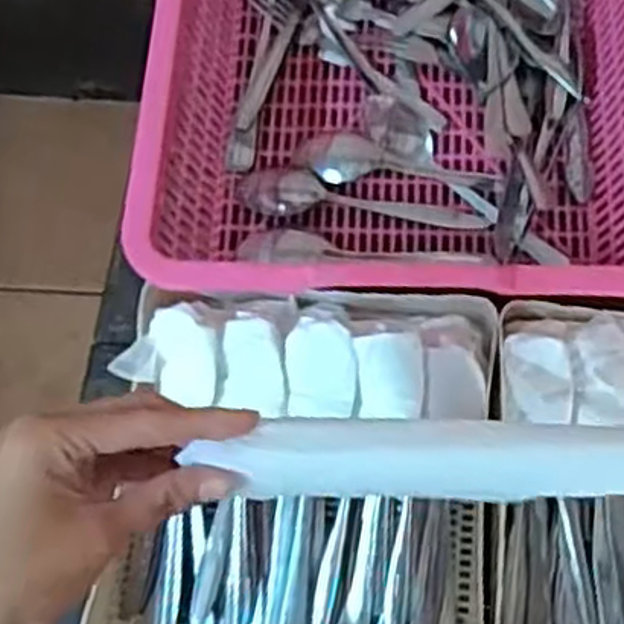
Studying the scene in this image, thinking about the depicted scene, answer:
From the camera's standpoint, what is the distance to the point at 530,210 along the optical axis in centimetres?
63.4

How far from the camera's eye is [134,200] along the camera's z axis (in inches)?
22.29

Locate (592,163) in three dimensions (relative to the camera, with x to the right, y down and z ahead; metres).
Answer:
(0.190, -0.100, 0.638)

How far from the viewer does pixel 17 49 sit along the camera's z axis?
5.473 ft

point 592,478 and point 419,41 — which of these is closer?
point 592,478

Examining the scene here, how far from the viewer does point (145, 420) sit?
1.218 feet

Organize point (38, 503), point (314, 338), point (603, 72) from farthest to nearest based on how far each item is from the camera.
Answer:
point (603, 72) > point (314, 338) > point (38, 503)

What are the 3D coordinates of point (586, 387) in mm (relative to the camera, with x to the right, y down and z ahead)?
(165, 45, 582)

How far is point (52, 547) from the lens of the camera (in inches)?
14.04

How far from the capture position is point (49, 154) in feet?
5.13

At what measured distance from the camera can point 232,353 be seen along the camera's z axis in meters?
0.58

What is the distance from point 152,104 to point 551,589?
0.36 meters

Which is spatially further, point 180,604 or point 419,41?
point 419,41

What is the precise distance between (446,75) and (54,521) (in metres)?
0.43

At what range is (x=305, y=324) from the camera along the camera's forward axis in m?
0.57

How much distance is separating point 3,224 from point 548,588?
1.20 metres

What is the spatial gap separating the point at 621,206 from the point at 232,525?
0.30m

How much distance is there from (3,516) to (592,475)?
0.21 metres

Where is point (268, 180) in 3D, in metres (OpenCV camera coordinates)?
(-0.029, -0.091, 0.670)

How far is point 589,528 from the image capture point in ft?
1.89

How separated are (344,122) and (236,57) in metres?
0.09

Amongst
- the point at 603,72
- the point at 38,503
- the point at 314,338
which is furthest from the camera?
the point at 603,72

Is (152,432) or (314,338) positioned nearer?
(152,432)
